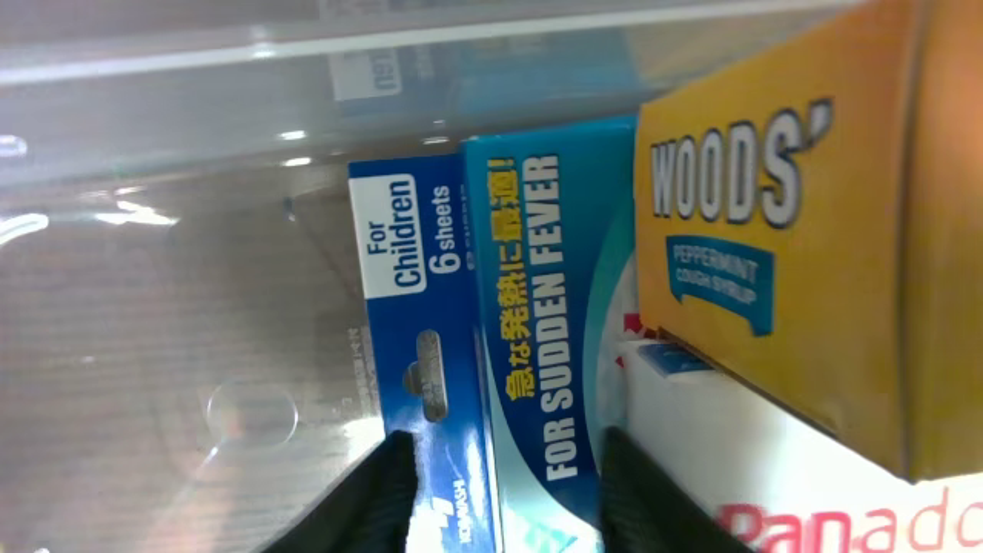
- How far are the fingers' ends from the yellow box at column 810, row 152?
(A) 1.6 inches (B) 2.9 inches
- (B)
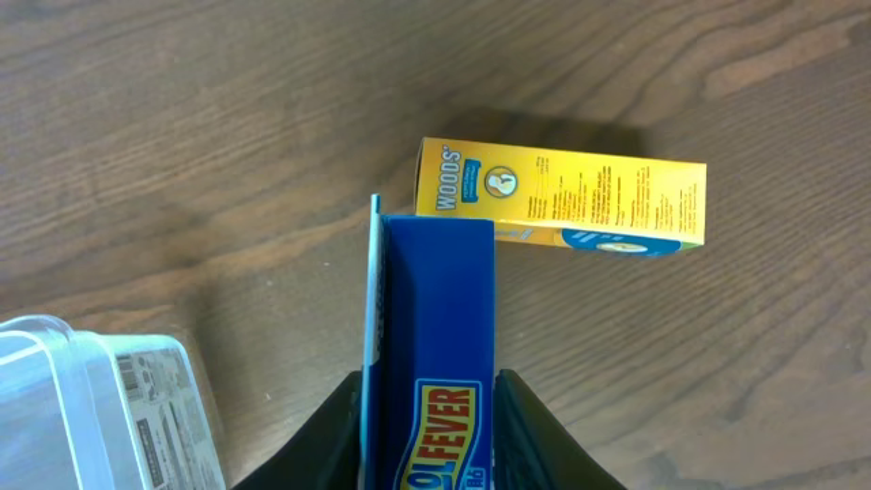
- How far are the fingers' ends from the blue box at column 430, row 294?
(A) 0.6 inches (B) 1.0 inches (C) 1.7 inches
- (B)
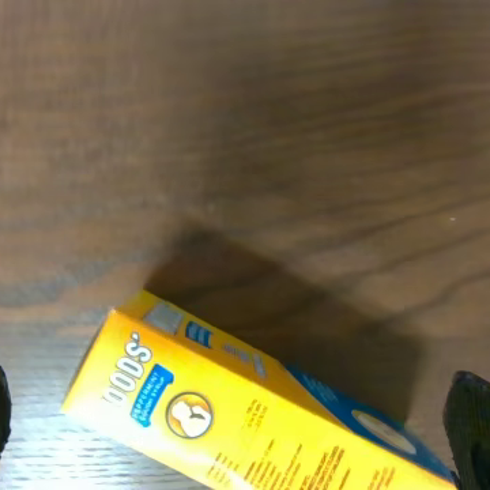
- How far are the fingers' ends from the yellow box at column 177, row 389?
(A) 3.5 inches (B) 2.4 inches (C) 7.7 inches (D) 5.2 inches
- (B)
